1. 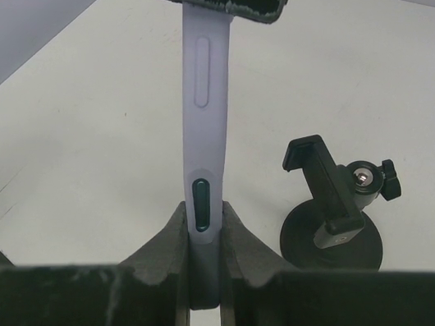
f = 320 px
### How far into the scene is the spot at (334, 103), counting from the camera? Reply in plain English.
Close to 47.6 centimetres.

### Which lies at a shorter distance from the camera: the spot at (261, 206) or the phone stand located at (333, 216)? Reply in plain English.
It's the phone stand located at (333, 216).

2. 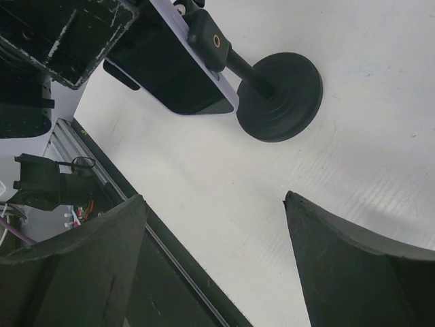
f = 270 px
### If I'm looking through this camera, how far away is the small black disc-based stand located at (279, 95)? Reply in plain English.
I'd estimate 31.8 centimetres.

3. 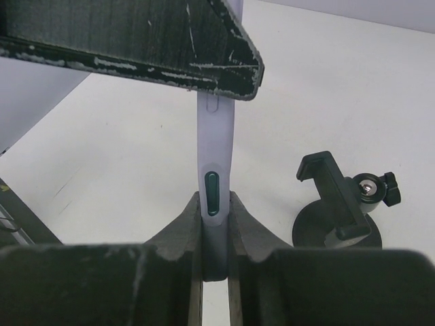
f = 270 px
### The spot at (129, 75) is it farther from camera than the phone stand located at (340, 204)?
Nope.

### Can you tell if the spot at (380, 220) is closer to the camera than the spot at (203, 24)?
Nope.

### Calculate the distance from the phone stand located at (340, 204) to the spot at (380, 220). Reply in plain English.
Best guess: 21.2 centimetres.

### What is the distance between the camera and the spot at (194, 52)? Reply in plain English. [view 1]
Approximately 8.3 centimetres.

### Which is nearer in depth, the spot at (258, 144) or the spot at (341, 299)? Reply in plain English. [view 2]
The spot at (341, 299) sits closer.

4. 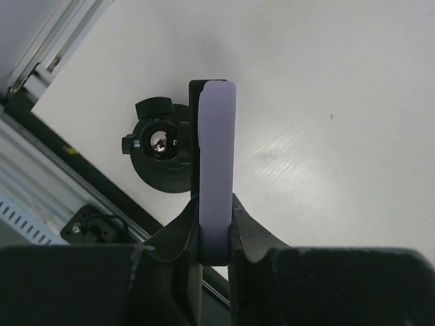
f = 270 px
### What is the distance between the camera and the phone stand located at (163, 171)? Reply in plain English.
About 33.3 centimetres.

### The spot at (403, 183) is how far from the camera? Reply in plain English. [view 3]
Its depth is about 37.9 centimetres.

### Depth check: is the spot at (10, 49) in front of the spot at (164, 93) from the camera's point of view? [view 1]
Nope.

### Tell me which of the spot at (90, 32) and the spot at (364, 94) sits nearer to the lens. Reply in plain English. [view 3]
The spot at (90, 32) is in front.

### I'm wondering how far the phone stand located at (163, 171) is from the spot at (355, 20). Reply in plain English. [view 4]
Just about 28.8 centimetres.

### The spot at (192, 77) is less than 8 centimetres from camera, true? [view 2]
Nope.

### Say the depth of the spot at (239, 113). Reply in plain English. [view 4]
Close to 34.2 centimetres.

